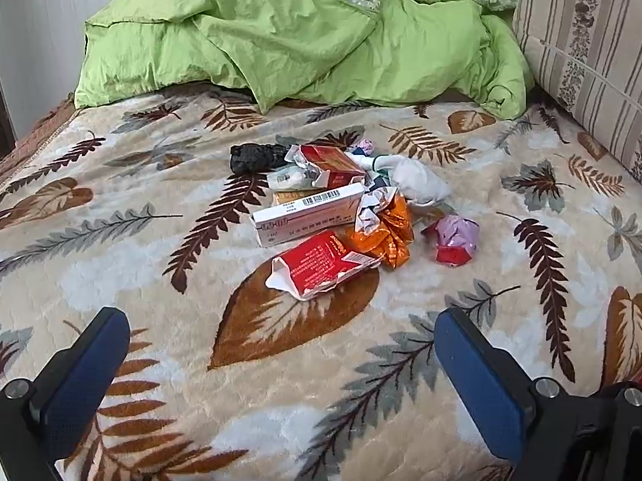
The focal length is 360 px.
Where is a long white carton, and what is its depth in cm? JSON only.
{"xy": [288, 221], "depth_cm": 34.7}
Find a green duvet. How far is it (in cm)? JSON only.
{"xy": [324, 23], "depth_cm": 68.4}
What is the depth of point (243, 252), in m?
0.364
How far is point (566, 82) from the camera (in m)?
0.601
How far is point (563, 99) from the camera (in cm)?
64.2
